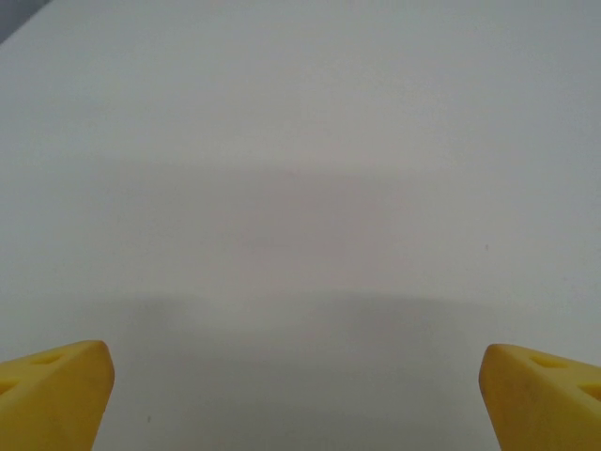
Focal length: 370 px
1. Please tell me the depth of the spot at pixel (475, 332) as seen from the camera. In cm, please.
Approx. 14.1 centimeters.
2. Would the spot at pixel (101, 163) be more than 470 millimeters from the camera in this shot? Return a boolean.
False
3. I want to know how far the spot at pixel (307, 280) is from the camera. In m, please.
Approx. 0.155 meters.
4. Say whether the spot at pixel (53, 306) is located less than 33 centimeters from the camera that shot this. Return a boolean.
True
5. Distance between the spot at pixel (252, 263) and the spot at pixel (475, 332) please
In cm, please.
Approx. 9.3 centimeters.
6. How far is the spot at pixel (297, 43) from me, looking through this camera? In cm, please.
Approx. 26.8 centimeters.
